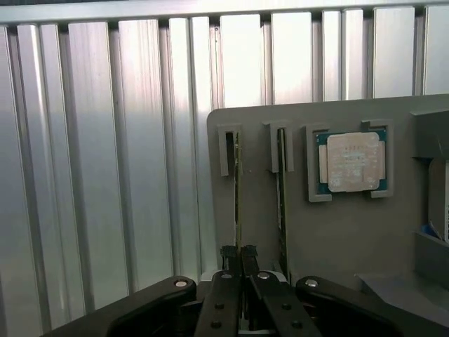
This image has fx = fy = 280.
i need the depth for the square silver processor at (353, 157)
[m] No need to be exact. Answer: The camera is 0.20 m from the square silver processor at (353, 157).
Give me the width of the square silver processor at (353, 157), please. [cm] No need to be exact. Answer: I'd say 5 cm.
